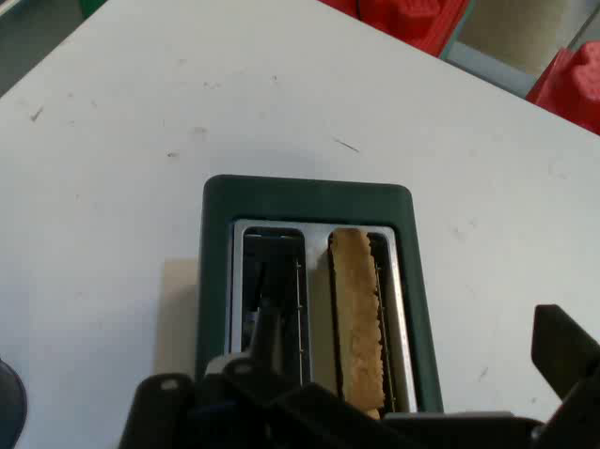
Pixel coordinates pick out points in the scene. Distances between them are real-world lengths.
> what is distance between the spot at pixel (350, 333) and the spot at pixel (493, 270)
Answer in a sentence.
It comes to 0.31 m.
> Any idea how far the spot at pixel (19, 389) is from the spot at pixel (86, 271)? Tell me briefly.
Best guess: 0.10 m.
> Quick one: depth of the spot at pixel (350, 333)? Answer in a sentence.
It's about 0.24 m away.
> Is the spot at pixel (337, 368) set back farther from the camera than the spot at pixel (86, 271)? Write 1 for yes and 0 for no.
0
> Pick the nearer of the spot at pixel (446, 126) and the spot at pixel (19, 389). Answer in a sentence.
The spot at pixel (19, 389) is nearer the lens.
> Range to the spot at pixel (324, 95)? Answer in a sentence.
The spot at pixel (324, 95) sits about 0.59 m away.
> Along the viewing direction, how far away is the spot at pixel (493, 270)? Tell me briefly.
Approximately 0.51 m.
> Give me the direct distance from the spot at pixel (324, 95) to the spot at pixel (446, 126). Answer in a sentence.
The distance is about 0.13 m.
